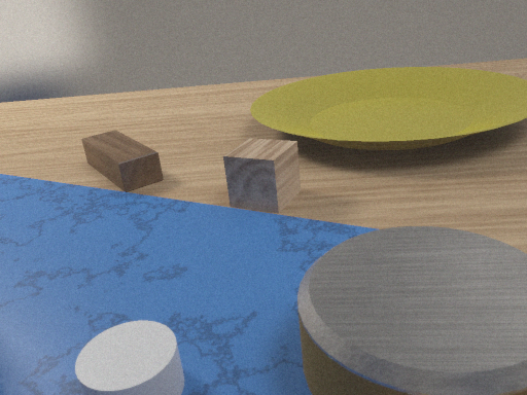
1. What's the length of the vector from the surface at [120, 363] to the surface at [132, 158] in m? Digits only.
0.202
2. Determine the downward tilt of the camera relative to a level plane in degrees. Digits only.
25
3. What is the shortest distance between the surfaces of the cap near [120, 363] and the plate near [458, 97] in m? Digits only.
0.193
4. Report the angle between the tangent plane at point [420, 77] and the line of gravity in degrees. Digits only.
65
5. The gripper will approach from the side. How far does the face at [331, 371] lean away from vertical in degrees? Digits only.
0
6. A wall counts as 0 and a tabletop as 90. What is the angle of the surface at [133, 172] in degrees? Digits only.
0
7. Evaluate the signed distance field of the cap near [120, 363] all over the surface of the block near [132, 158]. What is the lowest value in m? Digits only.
0.175
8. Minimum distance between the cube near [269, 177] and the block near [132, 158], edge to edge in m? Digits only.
0.071
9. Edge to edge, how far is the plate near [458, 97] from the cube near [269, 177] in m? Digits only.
0.035
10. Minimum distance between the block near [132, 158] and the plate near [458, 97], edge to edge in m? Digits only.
0.084
